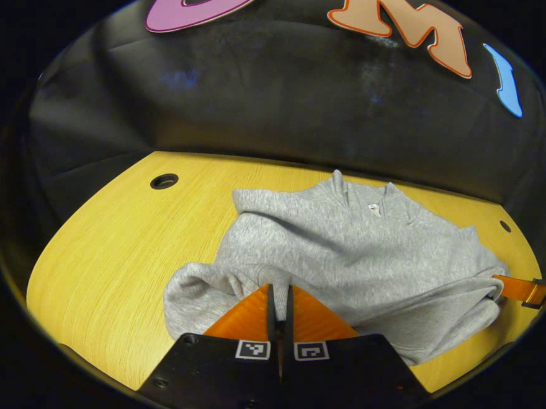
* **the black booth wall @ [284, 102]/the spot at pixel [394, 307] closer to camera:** The spot at pixel [394, 307].
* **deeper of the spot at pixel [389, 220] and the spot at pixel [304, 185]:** The spot at pixel [304, 185].
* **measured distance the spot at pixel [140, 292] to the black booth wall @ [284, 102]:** 36 centimeters.
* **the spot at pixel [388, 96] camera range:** 25 centimeters.
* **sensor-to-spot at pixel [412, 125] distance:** 28 centimeters.
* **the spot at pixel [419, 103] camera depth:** 24 centimeters.
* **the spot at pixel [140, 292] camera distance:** 15 centimeters.
